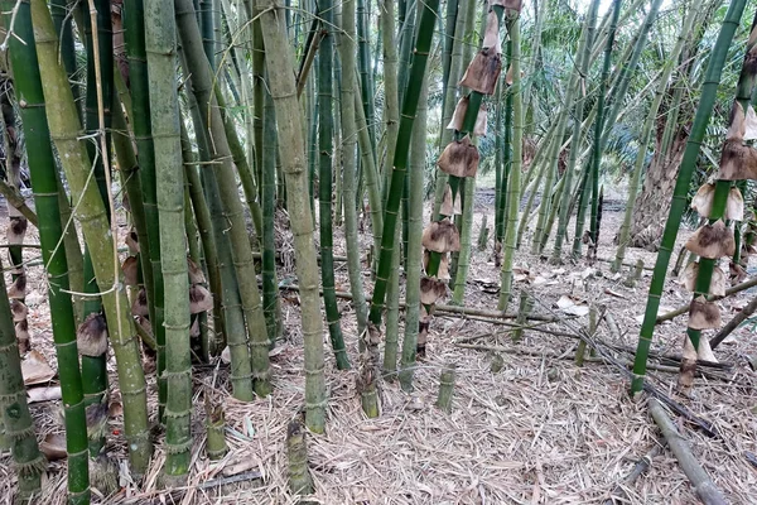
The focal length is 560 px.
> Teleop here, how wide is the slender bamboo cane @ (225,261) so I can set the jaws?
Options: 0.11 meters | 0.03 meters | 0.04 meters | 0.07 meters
0.07 meters
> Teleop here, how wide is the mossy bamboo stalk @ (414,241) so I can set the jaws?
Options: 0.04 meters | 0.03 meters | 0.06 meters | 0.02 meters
0.06 meters
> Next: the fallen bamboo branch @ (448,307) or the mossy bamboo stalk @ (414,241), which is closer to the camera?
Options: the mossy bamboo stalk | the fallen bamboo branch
the mossy bamboo stalk
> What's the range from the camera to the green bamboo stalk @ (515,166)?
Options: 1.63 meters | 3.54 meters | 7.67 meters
3.54 meters
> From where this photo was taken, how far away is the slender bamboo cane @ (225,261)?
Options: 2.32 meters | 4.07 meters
2.32 meters
